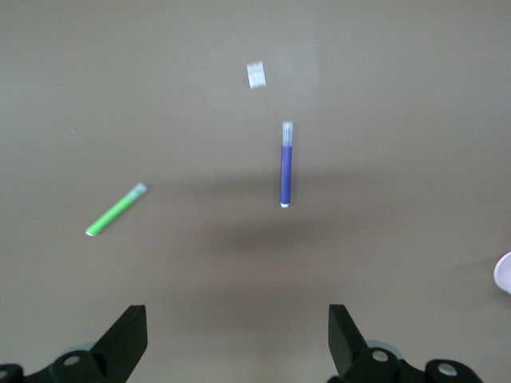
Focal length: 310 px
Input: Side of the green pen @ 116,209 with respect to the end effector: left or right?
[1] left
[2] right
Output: [1]
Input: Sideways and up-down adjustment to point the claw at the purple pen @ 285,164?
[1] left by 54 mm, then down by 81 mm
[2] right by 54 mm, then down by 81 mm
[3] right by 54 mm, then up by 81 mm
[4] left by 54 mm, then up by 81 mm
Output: [3]
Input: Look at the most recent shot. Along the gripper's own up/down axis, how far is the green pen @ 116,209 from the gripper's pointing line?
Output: up by 7 mm
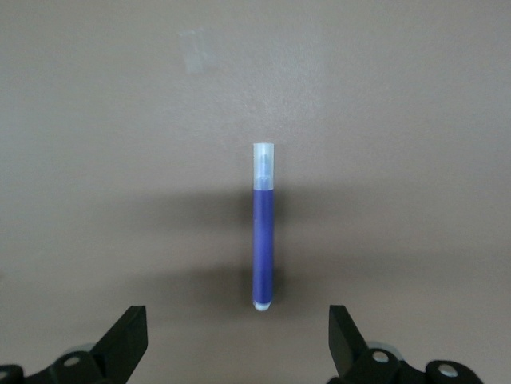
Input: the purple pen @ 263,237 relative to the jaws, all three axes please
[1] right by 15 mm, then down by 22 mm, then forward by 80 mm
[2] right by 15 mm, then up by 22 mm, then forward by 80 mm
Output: [2]
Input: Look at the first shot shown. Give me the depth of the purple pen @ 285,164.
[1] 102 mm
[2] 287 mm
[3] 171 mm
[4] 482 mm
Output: [4]
